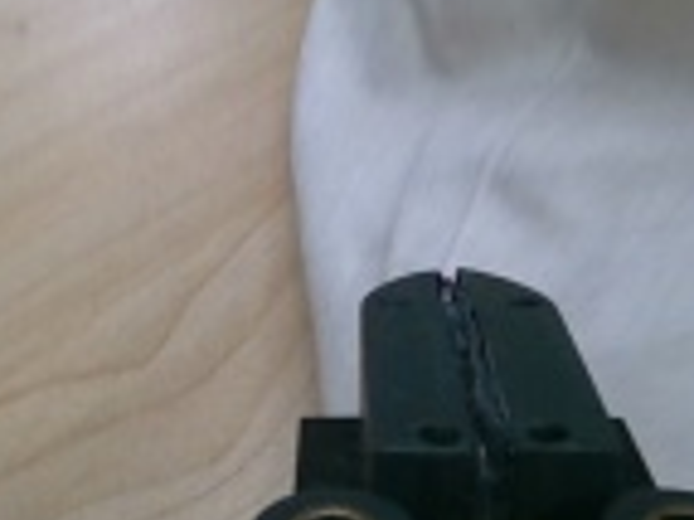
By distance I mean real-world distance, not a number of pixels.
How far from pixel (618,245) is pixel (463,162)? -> approx 3.7 centimetres
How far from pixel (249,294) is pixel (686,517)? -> approx 14.0 centimetres
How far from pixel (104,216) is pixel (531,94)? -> approx 9.4 centimetres
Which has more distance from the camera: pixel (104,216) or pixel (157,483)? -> Probably pixel (104,216).
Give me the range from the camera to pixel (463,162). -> It's roughly 22.2 centimetres from the lens.
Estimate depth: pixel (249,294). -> Around 20.7 centimetres.
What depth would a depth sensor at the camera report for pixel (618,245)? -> That's 20.7 centimetres.
